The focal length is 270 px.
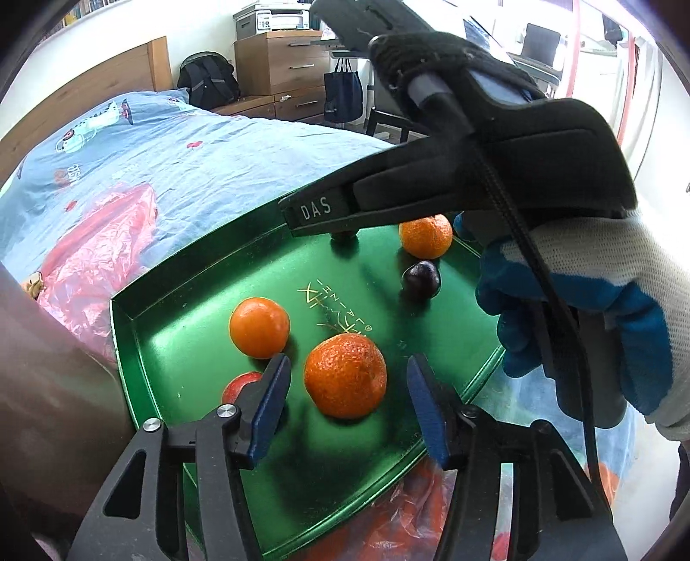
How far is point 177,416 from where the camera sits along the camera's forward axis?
137 mm

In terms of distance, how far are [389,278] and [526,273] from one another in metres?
0.153

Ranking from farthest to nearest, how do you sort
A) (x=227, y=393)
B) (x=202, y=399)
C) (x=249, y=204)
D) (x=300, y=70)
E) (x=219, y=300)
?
1. (x=300, y=70)
2. (x=249, y=204)
3. (x=219, y=300)
4. (x=202, y=399)
5. (x=227, y=393)

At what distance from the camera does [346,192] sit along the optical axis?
7.8 centimetres

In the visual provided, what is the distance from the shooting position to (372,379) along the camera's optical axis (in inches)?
4.94

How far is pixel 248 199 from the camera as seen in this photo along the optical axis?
0.904ft

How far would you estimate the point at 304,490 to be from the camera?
116 mm

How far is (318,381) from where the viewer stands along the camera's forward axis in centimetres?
12.4

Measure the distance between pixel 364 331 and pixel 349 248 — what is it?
82 millimetres

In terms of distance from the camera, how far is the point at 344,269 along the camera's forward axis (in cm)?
21.4

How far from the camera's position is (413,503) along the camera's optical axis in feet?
0.337

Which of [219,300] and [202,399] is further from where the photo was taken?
[219,300]

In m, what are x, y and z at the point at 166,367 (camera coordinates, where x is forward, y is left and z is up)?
(0.158, 0.133, -0.056)

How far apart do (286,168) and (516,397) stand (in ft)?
1.171

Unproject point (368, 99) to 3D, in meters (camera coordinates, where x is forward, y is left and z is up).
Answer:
(1.399, -0.150, 1.256)

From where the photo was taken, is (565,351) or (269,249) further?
(269,249)

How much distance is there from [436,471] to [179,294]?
0.758 ft
